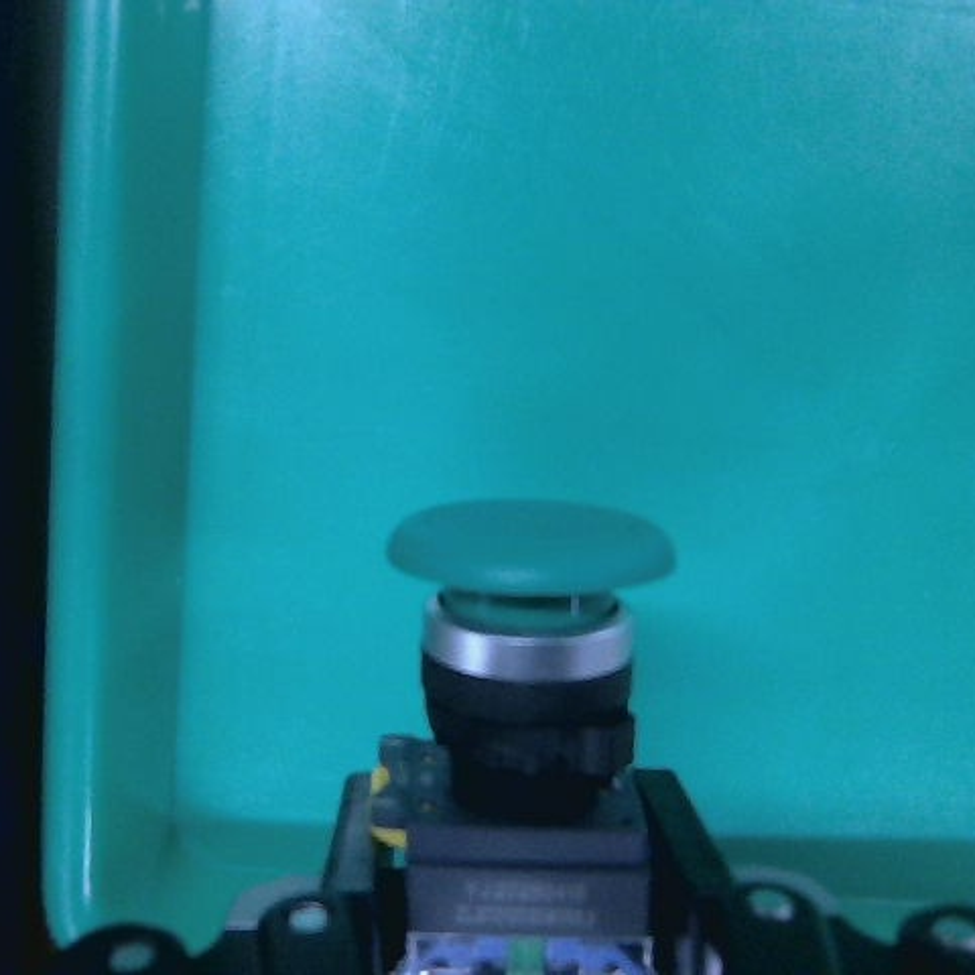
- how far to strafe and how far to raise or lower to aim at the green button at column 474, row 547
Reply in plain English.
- Slide 0.007 m left and 0.051 m up.
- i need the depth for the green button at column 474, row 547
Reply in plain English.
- I'd say 0.139 m.
